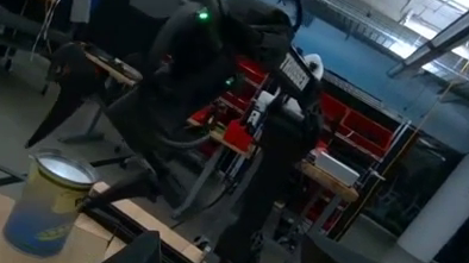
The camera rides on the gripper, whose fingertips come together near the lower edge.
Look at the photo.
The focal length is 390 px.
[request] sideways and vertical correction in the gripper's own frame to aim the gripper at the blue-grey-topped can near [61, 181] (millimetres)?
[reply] left: 153 mm, down: 72 mm
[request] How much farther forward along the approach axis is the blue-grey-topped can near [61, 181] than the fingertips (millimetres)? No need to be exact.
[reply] approximately 267 mm
